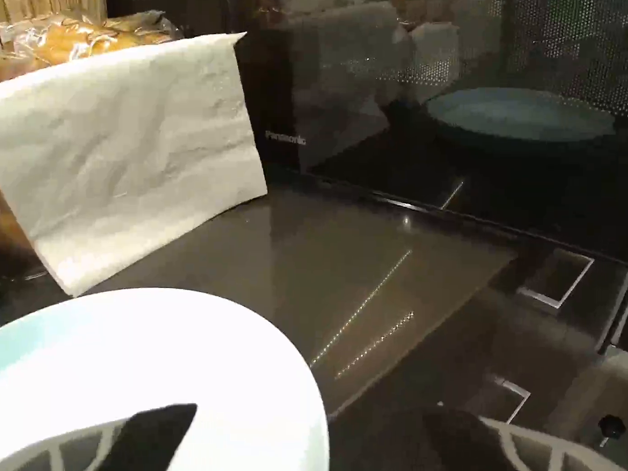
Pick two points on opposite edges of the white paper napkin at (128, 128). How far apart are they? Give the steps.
True size: about 12.3 cm
Edge pixels: (90, 58), (184, 232)
Apparent size = sqrt((184 - 90)^2 + (232 - 58)^2) = 198 px
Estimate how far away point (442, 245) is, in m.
0.27
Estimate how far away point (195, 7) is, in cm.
32.5
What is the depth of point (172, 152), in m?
0.28
